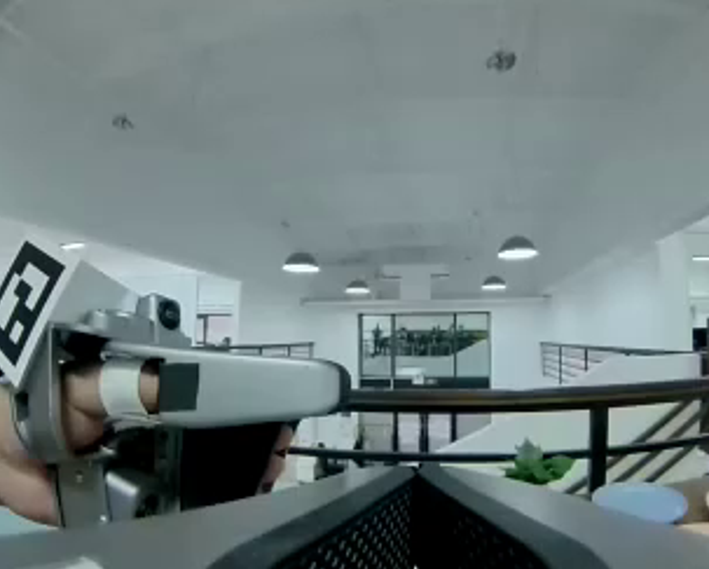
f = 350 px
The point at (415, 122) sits 12 feet from the camera.
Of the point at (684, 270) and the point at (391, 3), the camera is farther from the point at (684, 270).
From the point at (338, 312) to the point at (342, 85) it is 19 feet.
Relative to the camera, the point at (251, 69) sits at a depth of 10 feet.
